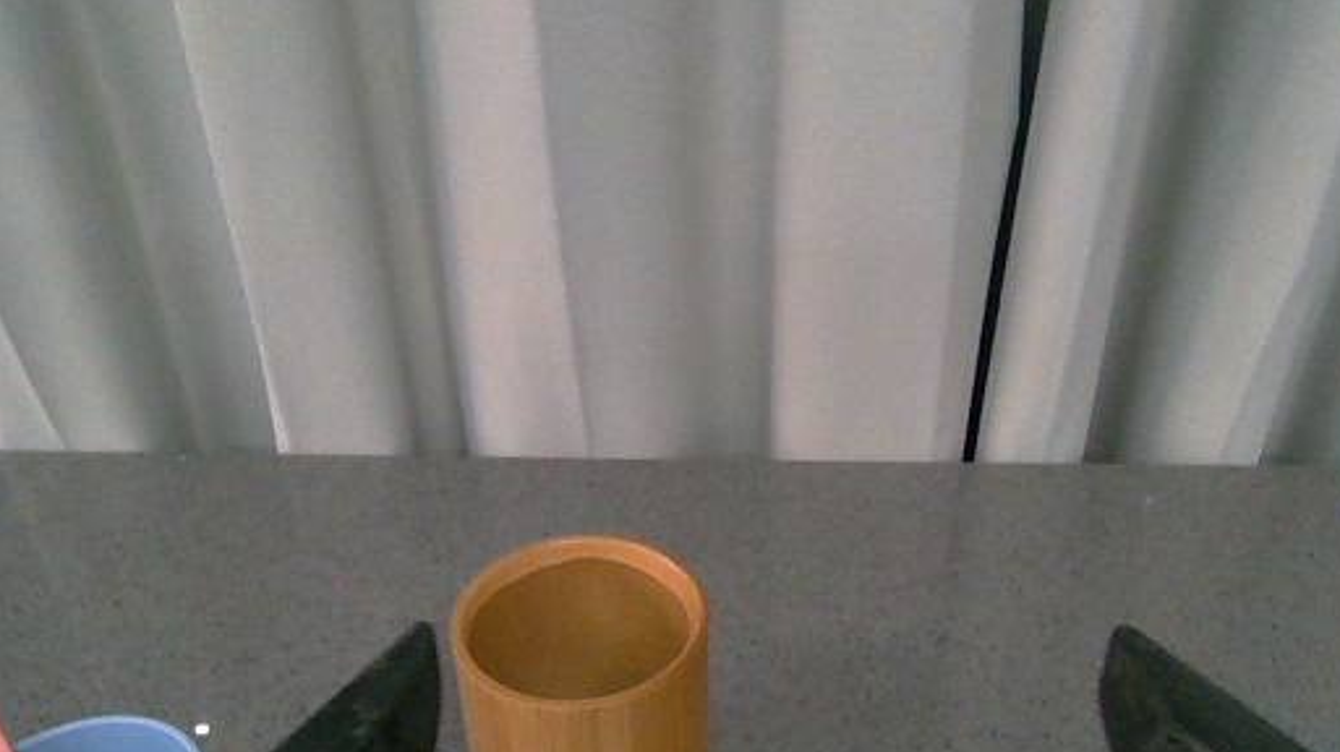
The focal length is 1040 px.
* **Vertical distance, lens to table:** 34.5 cm.
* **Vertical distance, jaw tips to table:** 27.5 cm.
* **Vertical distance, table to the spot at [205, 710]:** 0.0 cm.
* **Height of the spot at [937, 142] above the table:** 20.0 cm.
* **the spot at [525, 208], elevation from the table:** 16.7 cm.
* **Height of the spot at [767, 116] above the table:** 20.7 cm.
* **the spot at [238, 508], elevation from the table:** 0.0 cm.
